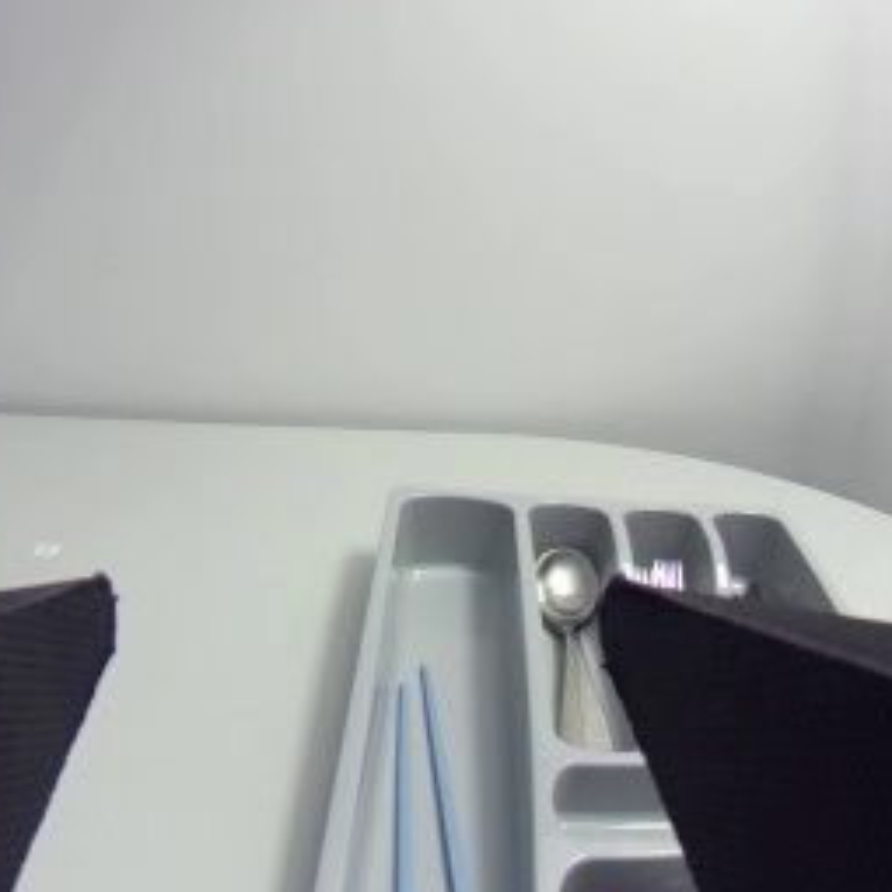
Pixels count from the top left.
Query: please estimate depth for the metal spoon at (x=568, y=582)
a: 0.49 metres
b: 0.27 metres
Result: a
